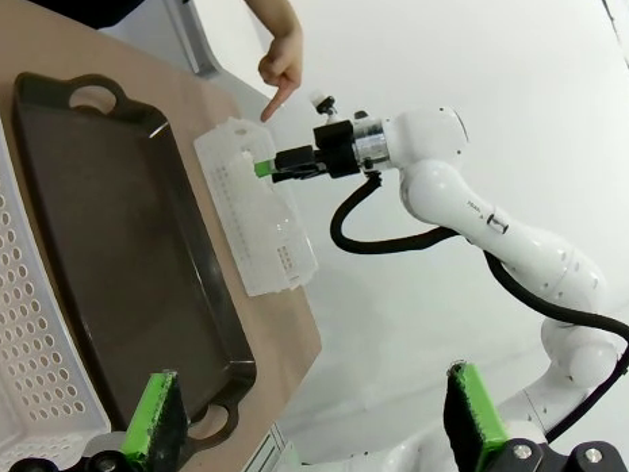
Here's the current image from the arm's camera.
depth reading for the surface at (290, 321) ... 0.90 m
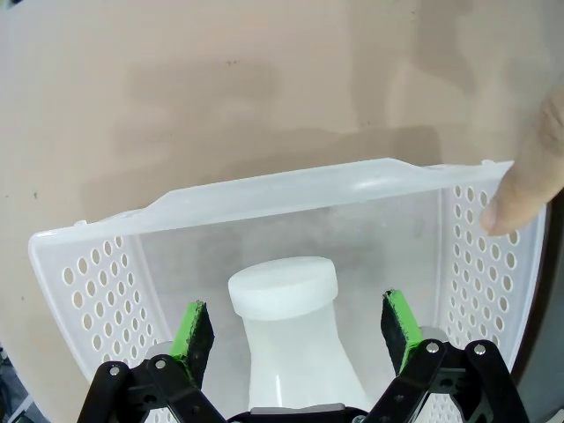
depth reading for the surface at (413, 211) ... 0.17 m
